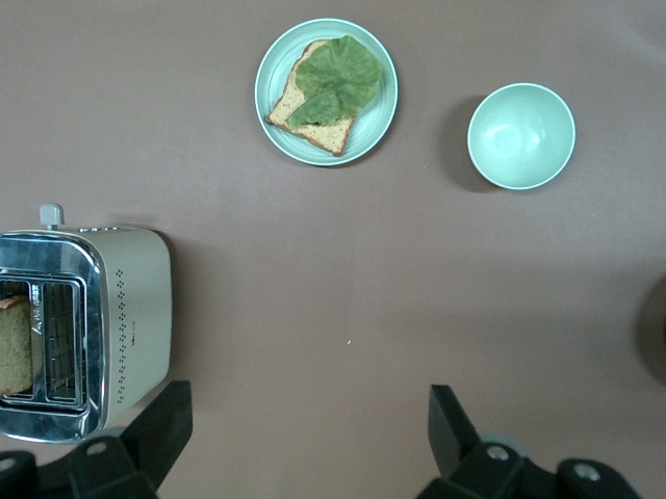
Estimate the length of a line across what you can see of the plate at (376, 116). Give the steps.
Physical size ≈ 19.8 cm
Edge pixels: (255, 92), (396, 92)
Apparent size = 396 − 255 = 141 px
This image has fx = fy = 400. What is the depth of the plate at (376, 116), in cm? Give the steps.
Distance = focal length × physical size / apparent size = 400 × 19.8 / 141 = 56.2 cm
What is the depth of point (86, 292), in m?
0.451
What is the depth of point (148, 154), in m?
0.606
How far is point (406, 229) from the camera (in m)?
0.591
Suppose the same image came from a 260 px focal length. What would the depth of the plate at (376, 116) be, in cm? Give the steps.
Distance = focal length × physical size / apparent size = 260 × 19.8 / 141 = 36.5 cm
